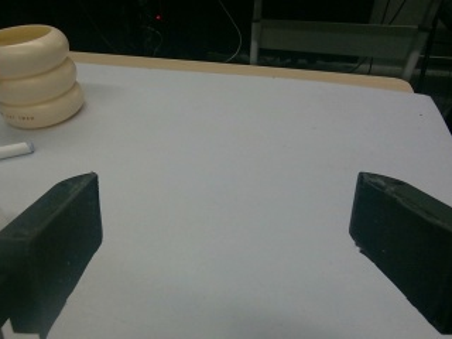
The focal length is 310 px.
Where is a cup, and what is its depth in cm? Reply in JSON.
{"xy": [20, 54], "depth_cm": 31.8}
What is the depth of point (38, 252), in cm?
6.2
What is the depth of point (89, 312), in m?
0.197
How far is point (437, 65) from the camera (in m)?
1.788
